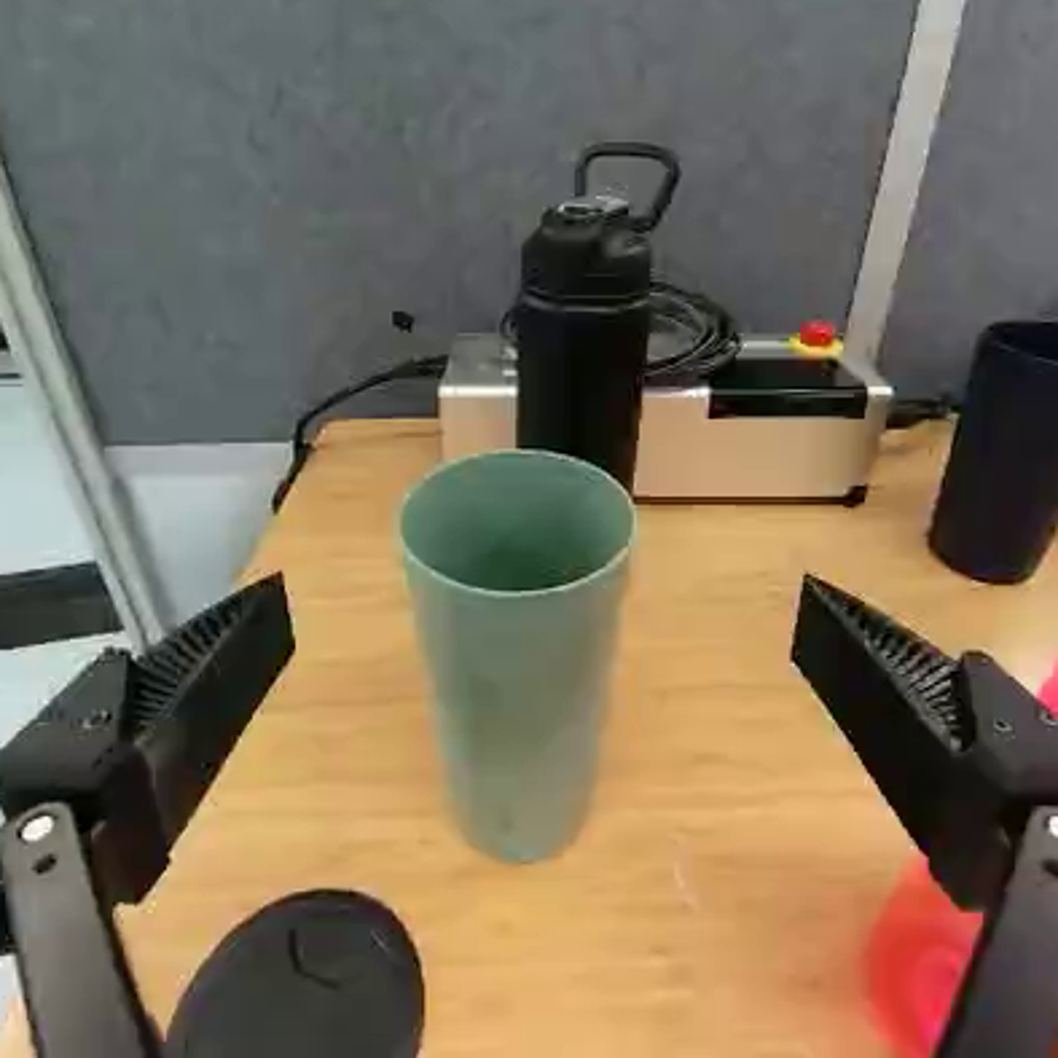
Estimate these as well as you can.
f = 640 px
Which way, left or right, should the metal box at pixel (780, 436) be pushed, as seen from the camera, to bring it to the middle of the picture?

Left.

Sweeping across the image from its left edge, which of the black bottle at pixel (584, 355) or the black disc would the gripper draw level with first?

The black disc.

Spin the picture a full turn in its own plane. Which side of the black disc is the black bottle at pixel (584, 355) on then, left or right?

Right.

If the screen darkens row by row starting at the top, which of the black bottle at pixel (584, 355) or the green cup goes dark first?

The black bottle.

